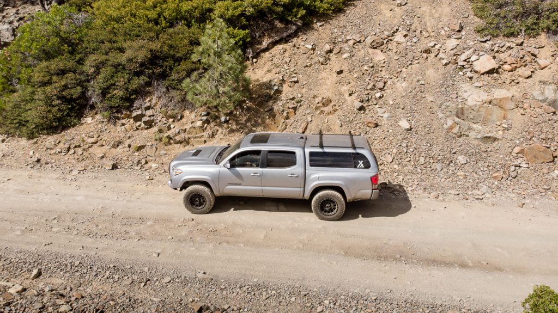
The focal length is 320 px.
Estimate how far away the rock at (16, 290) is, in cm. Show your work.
Endpoints: (8, 292), (22, 286)
Real span ≈ 25.7 cm
Apparent span = √((22 - 8)² + (292 - 286)²) = 15 px
Depth = focal length · real span / apparent span = 320 · 25.7 / 15 = 548.3 cm
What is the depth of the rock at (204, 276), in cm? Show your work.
Endpoints: (196, 273), (211, 280)
Real span ≈ 30.0 cm
Apparent span = √((211 - 196)² + (280 - 273)²) = 17 px
Depth = focal length · real span / apparent span = 320 · 30.0 / 17 = 564.7 cm
